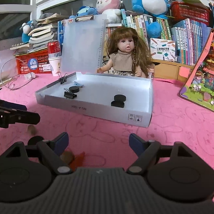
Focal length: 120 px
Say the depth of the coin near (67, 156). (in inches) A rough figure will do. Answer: ~6 inches
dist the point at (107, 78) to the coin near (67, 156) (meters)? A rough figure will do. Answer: ~0.35 meters
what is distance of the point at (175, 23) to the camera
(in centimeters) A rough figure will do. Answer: ~46 centimeters
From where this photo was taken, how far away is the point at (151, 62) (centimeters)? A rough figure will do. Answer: ~46 centimeters
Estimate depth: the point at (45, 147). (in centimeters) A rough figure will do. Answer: ~8 centimeters
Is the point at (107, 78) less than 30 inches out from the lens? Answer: yes
